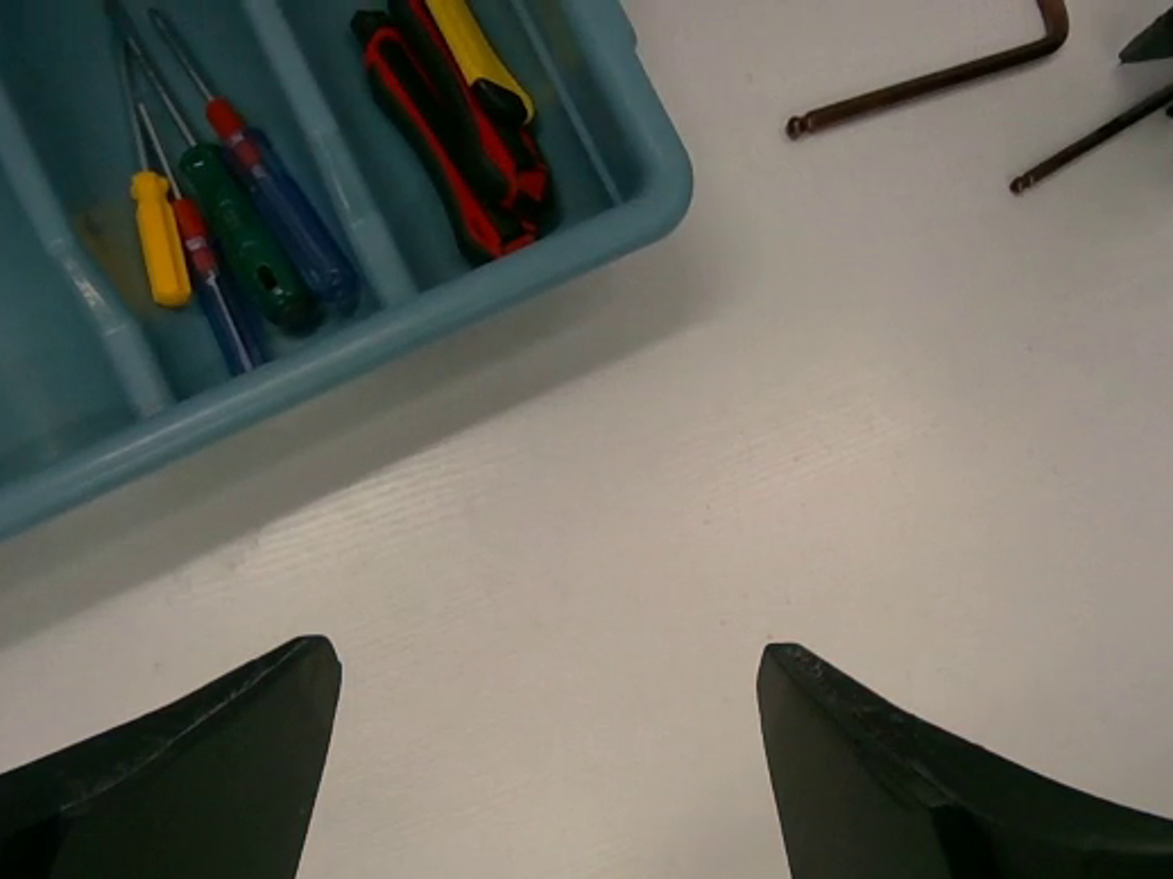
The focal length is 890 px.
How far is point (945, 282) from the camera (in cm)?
47.8
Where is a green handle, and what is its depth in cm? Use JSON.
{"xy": [268, 277], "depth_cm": 42.3}
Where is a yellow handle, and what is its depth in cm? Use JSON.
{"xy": [164, 254], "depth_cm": 41.5}
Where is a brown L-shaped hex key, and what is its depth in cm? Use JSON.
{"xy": [823, 118], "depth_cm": 47.4}
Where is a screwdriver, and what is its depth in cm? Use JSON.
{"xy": [284, 205], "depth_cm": 41.7}
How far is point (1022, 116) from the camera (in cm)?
48.8
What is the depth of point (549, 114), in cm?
43.0
